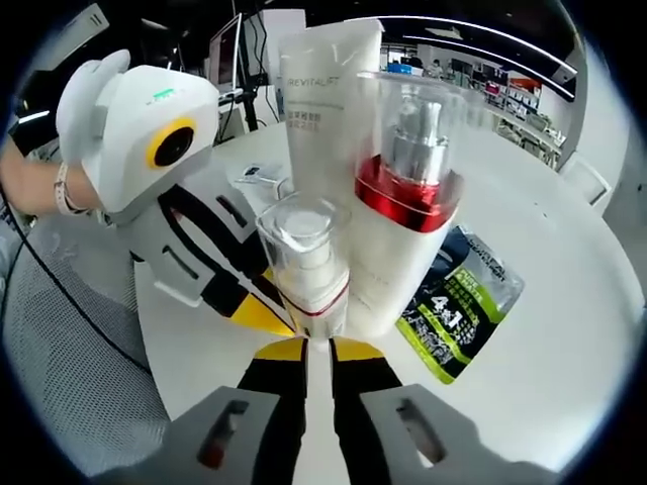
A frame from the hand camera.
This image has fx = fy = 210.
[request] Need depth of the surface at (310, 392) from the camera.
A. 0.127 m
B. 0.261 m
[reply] A.
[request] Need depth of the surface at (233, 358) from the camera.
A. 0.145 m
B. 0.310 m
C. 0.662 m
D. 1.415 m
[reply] A.
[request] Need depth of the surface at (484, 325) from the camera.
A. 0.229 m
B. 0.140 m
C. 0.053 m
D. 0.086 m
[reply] B.
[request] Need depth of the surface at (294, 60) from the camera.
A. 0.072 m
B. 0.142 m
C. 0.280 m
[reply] A.
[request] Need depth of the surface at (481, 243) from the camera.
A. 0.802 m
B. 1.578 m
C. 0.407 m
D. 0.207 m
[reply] D.
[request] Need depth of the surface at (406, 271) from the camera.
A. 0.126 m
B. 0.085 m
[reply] B.
